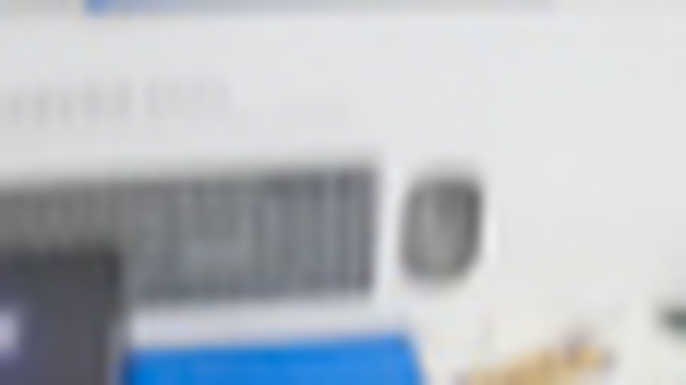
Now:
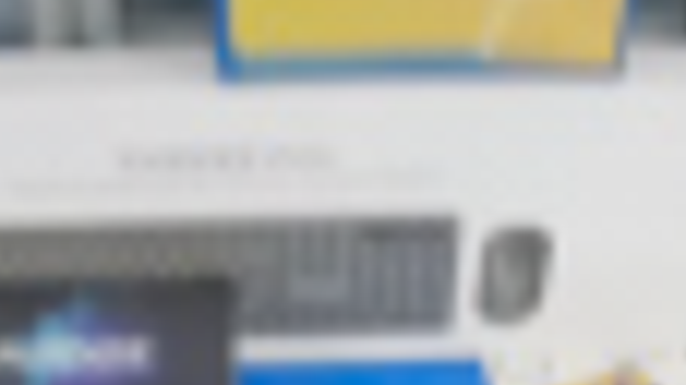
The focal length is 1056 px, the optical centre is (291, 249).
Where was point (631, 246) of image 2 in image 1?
[577, 192]
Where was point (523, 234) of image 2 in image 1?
[452, 180]
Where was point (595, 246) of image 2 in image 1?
[536, 192]
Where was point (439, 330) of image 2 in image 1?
[360, 297]
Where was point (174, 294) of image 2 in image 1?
[51, 266]
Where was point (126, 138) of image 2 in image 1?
out of view
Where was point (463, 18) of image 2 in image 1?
out of view
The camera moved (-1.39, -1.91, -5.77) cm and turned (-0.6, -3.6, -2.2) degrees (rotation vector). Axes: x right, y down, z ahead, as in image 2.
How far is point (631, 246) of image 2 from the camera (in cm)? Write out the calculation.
Match in image 1: (577, 192)
Lens distortion: too large to triangulate
Depth: about 42.7 cm
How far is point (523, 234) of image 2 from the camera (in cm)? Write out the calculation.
Match in image 1: (452, 180)
Lens distortion: small
With the camera's turn undone = (452, 180) rotated by (0.6, 3.6, 2.2) degrees = (524, 176)
Shift in y = 176 - 234 = -58 px
Pixels from centre = 176 - 249 = -73 px
Depth = (focal length * move down - pixels from centre * move ahead) / shift = (1056 * (-1.91) - (-73) * (-5.77)) / (-58) = (-2016.96 - 421.21) / (-58) = -2438.17 / (-58) = 42.0 cm
